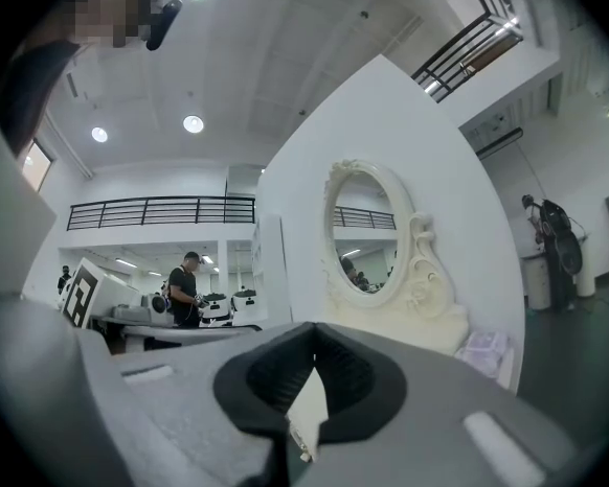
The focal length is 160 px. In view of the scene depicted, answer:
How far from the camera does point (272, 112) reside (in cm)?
380.9

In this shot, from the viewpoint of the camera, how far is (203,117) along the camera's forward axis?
3.290 m

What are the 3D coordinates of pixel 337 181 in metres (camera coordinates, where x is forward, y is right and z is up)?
(0.794, 0.173, 0.333)

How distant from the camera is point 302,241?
126.0 centimetres

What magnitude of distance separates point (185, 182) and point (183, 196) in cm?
61.2

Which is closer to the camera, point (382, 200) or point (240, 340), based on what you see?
point (240, 340)

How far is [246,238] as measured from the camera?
11.837ft

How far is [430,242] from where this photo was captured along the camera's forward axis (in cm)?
39.4

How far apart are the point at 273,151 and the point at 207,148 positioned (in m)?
2.040

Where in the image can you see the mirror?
(362, 239)

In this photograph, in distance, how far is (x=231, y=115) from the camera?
11.730ft

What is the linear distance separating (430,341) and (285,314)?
138.4cm

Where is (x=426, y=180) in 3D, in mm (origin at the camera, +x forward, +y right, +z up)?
(399, 385, 205)

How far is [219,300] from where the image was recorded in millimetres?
2357

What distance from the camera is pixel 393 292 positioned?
0.482 m

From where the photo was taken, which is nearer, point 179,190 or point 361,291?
point 361,291

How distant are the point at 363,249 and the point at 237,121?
5.271m

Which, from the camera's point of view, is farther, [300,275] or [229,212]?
[229,212]
